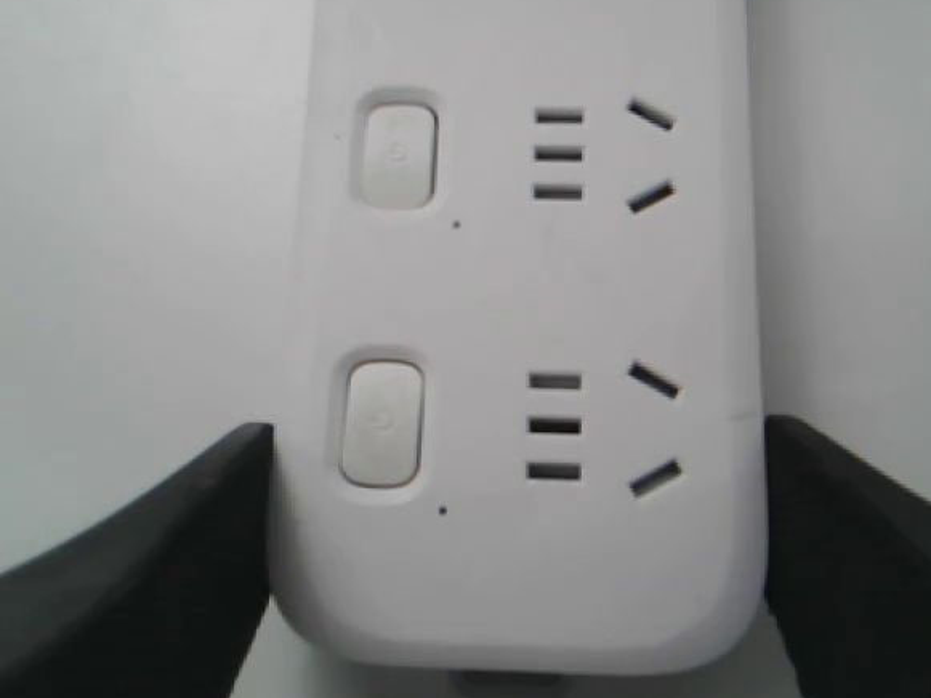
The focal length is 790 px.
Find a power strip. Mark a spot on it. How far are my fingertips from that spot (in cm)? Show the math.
Where the fingertips would meet: at (520, 509), depth ≈ 12.0 cm
Power strip: at (518, 487), depth ≈ 10.1 cm
Forward = object depth − fingertip depth = 10.1 − 12.0 = -1.9 cm
Right of the fingertips ≈ -0.1 cm
Down from the fingertips ≈ -0.8 cm
Distance = √(forward² + right² + down²) = √((-1.9)² + (-0.1)² + (-0.8)²) = 2.1 cm
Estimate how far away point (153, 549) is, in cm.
8.2
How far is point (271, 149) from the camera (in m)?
0.15
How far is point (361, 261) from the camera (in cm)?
10.9
